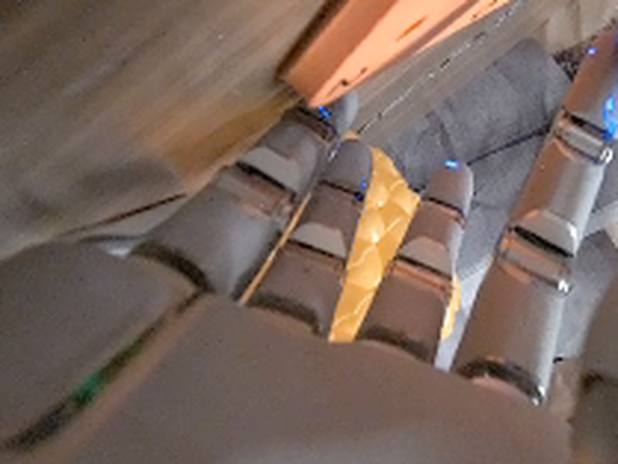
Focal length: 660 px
Query: Does the camera see the spot at pixel (453, 113) at a greater distance than the spot at pixel (243, 101)?
[A] Yes [B] No
Result: A
Query: Now determine: the spot at pixel (465, 110) or the spot at pixel (149, 181), which is farther from the camera?
[A] the spot at pixel (149, 181) [B] the spot at pixel (465, 110)
Result: B
Query: Estimate how far the spot at pixel (243, 101) lies from the spot at pixel (477, 84) in the physical scene.
[A] 0.466 metres [B] 1.023 metres
Result: A
Query: Check whether the distance from the camera to the spot at pixel (459, 137) exceeds 0.41 metres.
[A] Yes [B] No
Result: A
Query: How far into the scene is the spot at pixel (607, 10), counting from the camera?
[A] 0.542 metres [B] 0.253 metres
Result: A
